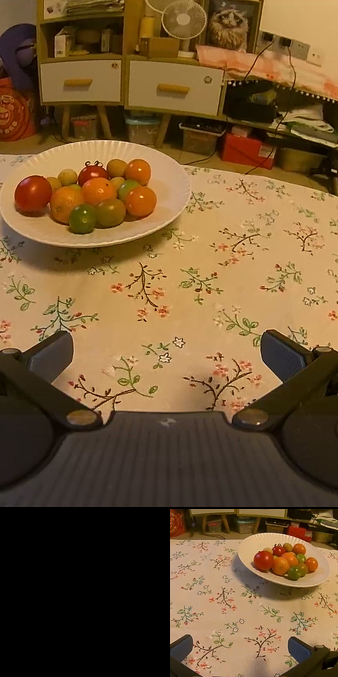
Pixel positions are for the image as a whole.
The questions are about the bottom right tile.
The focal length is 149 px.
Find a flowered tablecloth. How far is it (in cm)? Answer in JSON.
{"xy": [205, 594], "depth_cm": 27.7}
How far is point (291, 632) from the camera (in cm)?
22.7
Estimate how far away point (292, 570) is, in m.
0.26
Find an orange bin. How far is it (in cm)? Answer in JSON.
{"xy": [171, 520], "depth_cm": 106.4}
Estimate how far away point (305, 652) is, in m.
0.10
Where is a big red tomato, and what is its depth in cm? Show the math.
Position in the image: (263, 560)
Edges: (256, 553), (270, 568)
Apparent span = √((270 - 256)² + (568 - 553)²) = 21 px
Physical span ≈ 3.7 cm
Depth = focal length · physical span / apparent span = 149 · 3.7 / 21 = 26.3 cm
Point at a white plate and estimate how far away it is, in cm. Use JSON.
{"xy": [320, 578], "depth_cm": 26.2}
